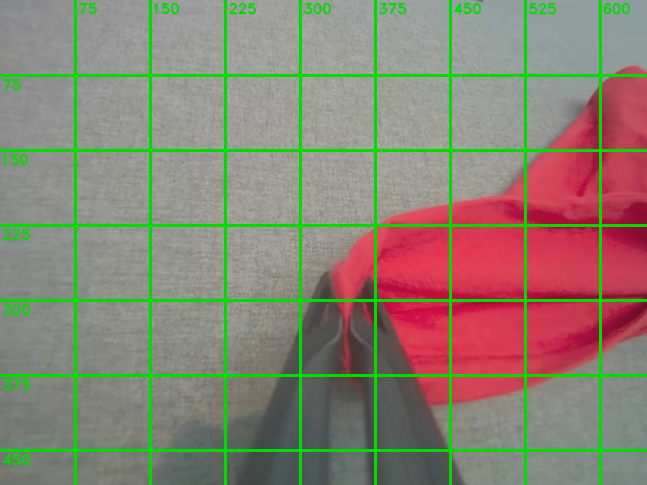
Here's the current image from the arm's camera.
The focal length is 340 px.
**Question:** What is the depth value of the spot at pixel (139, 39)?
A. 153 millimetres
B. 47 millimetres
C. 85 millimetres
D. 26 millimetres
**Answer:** A. 153 millimetres

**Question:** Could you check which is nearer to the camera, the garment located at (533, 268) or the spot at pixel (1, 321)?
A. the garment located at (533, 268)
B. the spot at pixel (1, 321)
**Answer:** B. the spot at pixel (1, 321)

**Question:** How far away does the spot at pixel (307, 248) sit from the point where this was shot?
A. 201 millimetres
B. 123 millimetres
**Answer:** B. 123 millimetres

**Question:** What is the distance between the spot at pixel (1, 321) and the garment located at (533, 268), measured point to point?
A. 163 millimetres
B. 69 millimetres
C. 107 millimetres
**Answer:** A. 163 millimetres

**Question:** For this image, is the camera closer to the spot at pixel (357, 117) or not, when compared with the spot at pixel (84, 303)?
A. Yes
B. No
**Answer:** B. No

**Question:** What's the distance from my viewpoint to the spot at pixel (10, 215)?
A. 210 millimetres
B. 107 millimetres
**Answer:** B. 107 millimetres

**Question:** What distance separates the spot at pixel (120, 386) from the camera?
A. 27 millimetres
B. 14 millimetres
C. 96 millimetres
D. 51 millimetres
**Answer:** C. 96 millimetres

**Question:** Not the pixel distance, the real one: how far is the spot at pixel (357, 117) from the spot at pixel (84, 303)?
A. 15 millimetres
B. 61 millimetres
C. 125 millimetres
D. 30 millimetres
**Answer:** C. 125 millimetres

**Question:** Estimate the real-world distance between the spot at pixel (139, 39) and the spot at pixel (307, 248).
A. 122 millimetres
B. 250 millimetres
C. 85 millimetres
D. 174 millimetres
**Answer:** A. 122 millimetres

